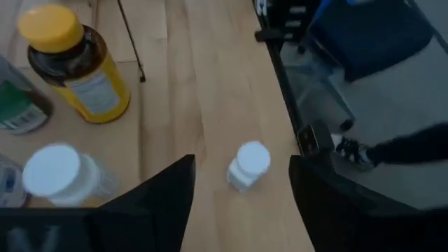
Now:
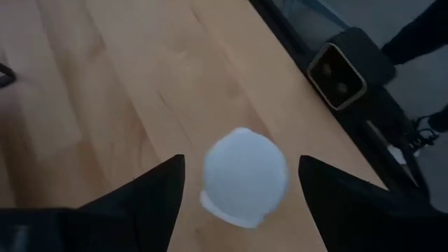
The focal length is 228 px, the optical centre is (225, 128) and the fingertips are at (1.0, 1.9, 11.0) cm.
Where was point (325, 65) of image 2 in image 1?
[305, 133]
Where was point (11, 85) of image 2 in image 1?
[142, 83]
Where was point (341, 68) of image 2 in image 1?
[311, 137]
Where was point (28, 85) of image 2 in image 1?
[150, 85]
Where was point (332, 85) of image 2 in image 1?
[305, 144]
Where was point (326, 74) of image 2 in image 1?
[305, 138]
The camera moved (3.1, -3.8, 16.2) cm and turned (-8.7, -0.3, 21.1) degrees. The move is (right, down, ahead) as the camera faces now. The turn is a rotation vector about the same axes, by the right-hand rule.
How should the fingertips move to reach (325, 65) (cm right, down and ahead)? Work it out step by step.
In image 1: (305, 133)
Lens distortion: small
Corrected for the turn = (305, 133) rotated by (8.7, 0.3, -21.1) degrees = (298, 69)
Shift in x = 298 - 325 = -27 px
Pixels from centre = 298 - 225 = 73 px
Depth = (focal length * move right - pixels from centre * move ahead) / shift = (228 * 3.1 - 73 * 16.2) / (-27) = (706.8 - 1182.6) / (-27) = -475.8 / (-27) = 17.6 cm
Right of the camera = (x - centre x) * depth / focal length = (325 - 225) * 17.6 / 228 = 7.7 cm
Down from the camera = (y - centre y) * depth / focal length = (65 - 128) * 17.6 / 228 = -4.9 cm
Offset = (right, down, depth) - fingertips = (7.7, -4.9, 17.6) - (1.0, 1.9, 11.0) = (6.7, -6.8, 6.6) cm
Between the fingers? no
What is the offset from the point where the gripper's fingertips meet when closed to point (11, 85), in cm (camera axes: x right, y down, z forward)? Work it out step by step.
In image 1: (142, 83)
Lens distortion: small
Corrected for the turn = (142, 83) rotated by (8.7, 0.3, -21.1) degrees = (123, 81)
Shift in x = 123 - 11 = 112 px
Pixels from centre = 123 - 225 = -102 px
Depth = (focal length * move right - pixels from centre * move ahead) / shift = (228 * 3.1 - (-102) * 16.2) / 112 = (706.8 - (-1652.4)) / 112 = 2359.2 / 112 = 21.1 cm
Right of the camera ~ -20.1 cm
Down from the camera ~ -4.0 cm
Offset = (right, down, depth) - fingertips = (-20.1, -4.0, 21.1) - (1.0, 1.9, 11.0) = (-21.1, -5.9, 10.1) cm
Between the fingers? no
